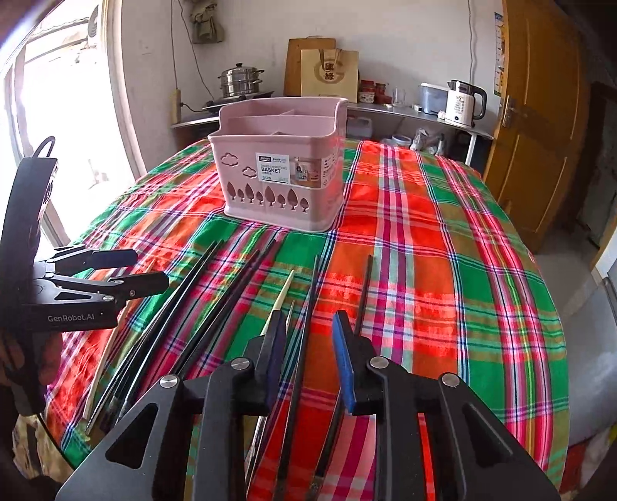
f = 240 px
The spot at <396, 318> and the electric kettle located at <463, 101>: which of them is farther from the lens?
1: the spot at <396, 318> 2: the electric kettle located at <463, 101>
2
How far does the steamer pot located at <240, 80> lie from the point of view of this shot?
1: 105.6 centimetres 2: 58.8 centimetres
1
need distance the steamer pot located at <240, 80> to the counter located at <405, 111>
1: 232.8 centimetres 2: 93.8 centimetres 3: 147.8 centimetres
2
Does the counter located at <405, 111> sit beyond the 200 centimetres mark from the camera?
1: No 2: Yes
1
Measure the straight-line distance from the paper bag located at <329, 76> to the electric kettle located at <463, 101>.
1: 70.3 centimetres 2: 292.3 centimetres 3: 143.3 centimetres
1
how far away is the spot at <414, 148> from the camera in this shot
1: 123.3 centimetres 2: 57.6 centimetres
1
